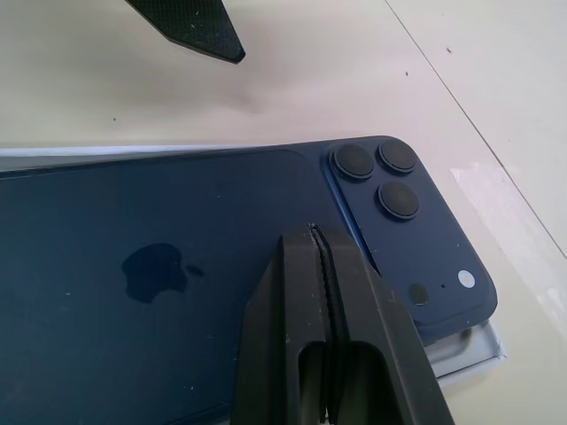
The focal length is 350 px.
Measured in 3D, the distance from the spot at pixel (30,384) to the spot at pixel (19,183) is 0.056 m.
Measured from the camera, the spot at pixel (146,234) is 0.097 m away.
Of the spot at pixel (384,143) and the spot at pixel (30,384), the one nearer the lens is the spot at pixel (30,384).
Seen from the camera, the spot at pixel (122,261) lies at a depth of 0.092 m.
Out of the spot at pixel (293,121) and the spot at pixel (433,349), the one further from the camera is the spot at pixel (293,121).
The estimated distance from the spot at pixel (293,121) to the spot at pixel (433,349) is 0.122 m.
Seen from the camera, the spot at pixel (19,183) lies at a depth of 0.099 m.
